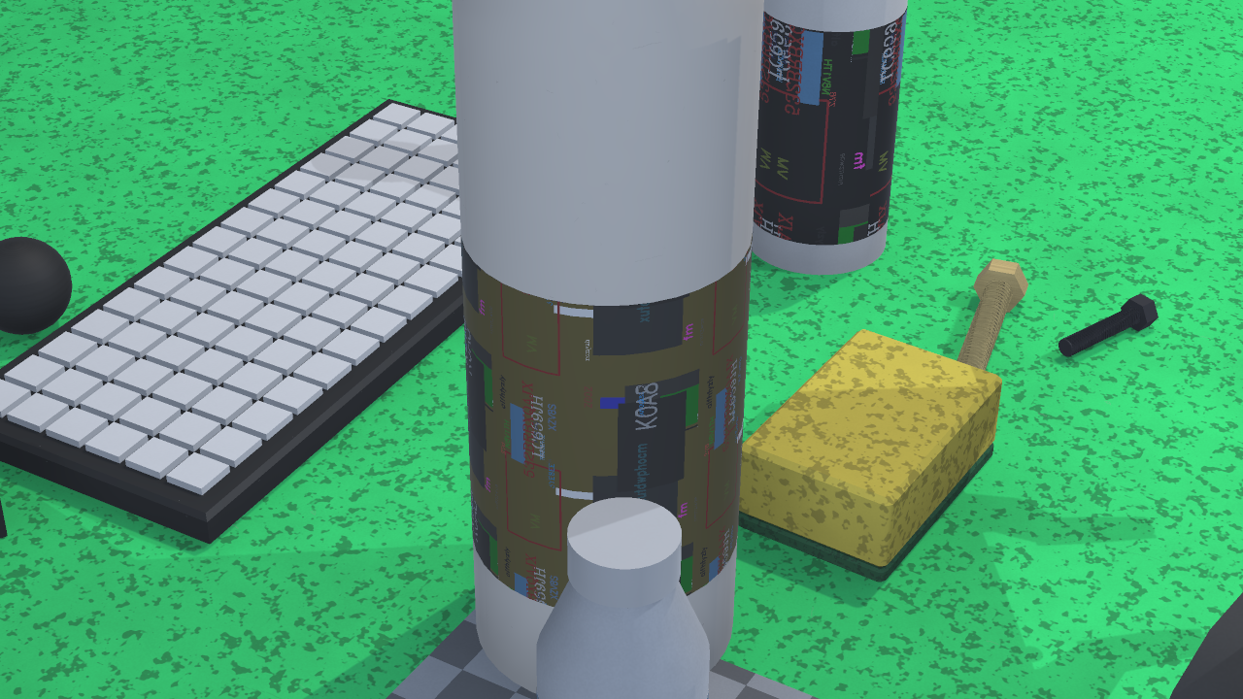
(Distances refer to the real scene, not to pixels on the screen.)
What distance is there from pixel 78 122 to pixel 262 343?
0.248 metres

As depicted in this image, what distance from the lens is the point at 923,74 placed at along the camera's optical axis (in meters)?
1.077

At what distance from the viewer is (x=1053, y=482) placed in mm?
794

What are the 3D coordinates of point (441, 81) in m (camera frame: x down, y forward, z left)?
(-0.135, 1.066, 0.090)

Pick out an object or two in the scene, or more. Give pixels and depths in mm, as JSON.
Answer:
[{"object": "bolt", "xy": [991, 309], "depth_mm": 867}, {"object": "ball", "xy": [31, 285], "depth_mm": 847}]

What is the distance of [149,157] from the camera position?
99.7cm

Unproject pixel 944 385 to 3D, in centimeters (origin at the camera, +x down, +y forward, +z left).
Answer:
(1.3, 78.2, -11.9)

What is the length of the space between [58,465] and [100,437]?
0.71 inches

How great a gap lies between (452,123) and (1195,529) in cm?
40.2

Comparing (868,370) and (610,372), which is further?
(868,370)

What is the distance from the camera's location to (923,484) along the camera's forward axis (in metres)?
0.746

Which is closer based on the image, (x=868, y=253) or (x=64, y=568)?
(x=64, y=568)

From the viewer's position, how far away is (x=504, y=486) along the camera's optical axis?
2.156ft

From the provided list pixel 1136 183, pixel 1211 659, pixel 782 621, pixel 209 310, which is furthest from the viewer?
pixel 1136 183

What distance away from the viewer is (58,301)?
2.813ft

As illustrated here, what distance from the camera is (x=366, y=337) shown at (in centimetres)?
84.1

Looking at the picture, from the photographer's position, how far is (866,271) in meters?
0.918

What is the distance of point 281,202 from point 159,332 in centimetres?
10.9
